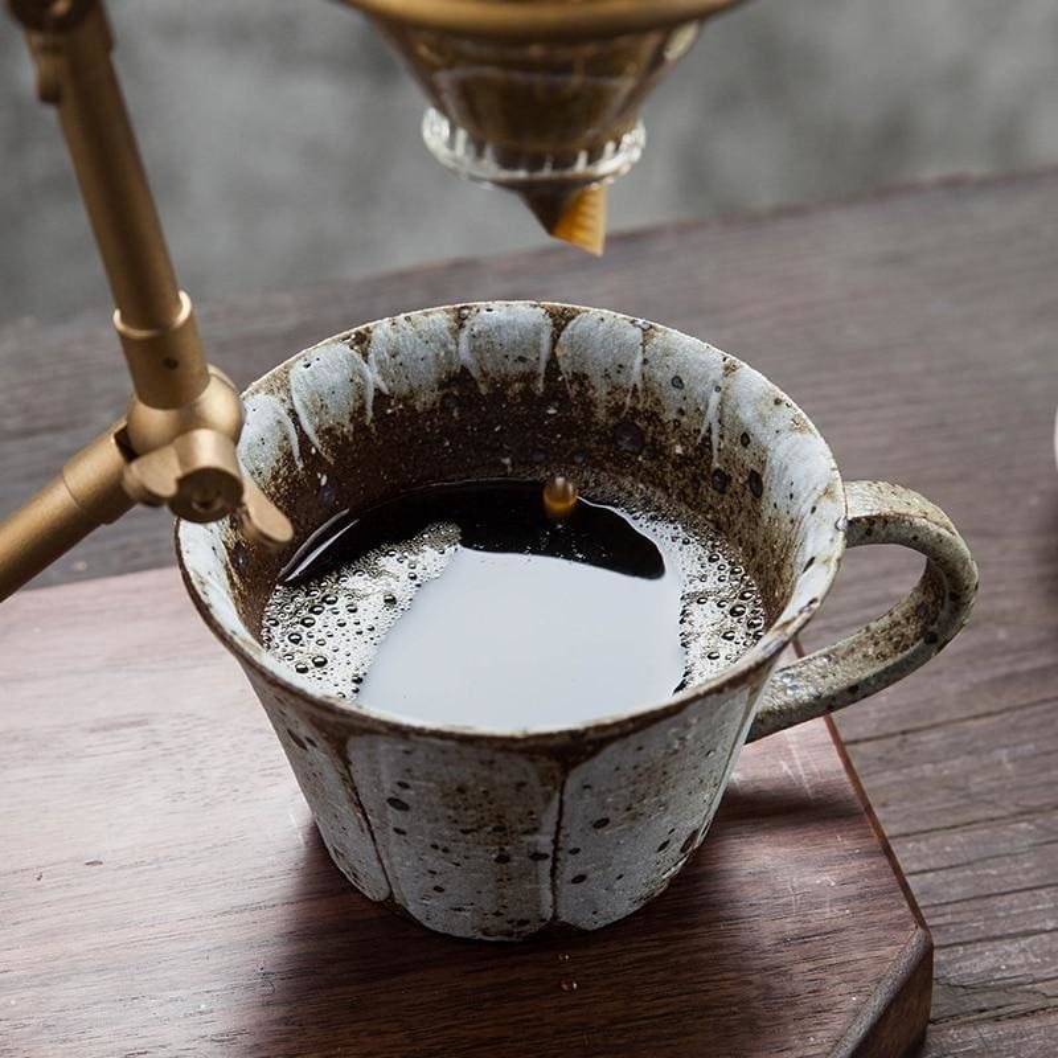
The mug rim at pixel (560, 733) lies at roughly twenty-nine centimetres from the camera.
Measured from the camera, the mug handle at pixel (890, 630) is thirty-five centimetres away.
The distance separating the spot at (1, 767) and the mug handle at pixel (890, 630) is roughly fourteen centimetres.
Comparing the brass clamp joint at pixel (199, 463) and the spot at (667, 906), the more distant object is the spot at (667, 906).
Comparing the dark coffee in mug at pixel (511, 606) and the spot at (164, 411), the smaller distance from the camera belongs to the spot at (164, 411).
The camera is separated from the spot at (1, 767) by thirty-seven centimetres.
The spot at (11, 753) lies at roughly thirty-seven centimetres from the camera.
